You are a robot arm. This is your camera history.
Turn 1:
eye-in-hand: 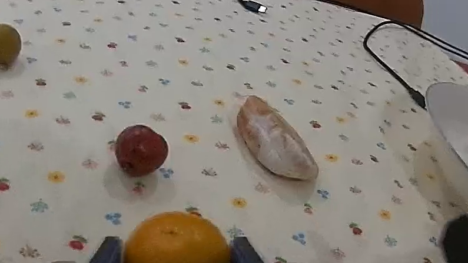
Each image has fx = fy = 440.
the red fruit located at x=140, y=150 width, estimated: 0.025 metres
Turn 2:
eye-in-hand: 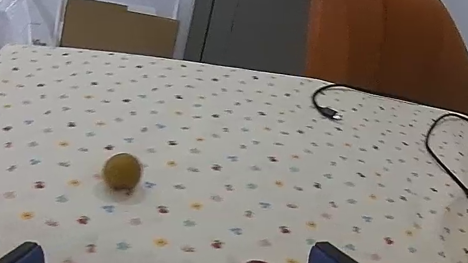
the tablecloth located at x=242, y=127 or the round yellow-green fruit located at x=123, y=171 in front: the round yellow-green fruit
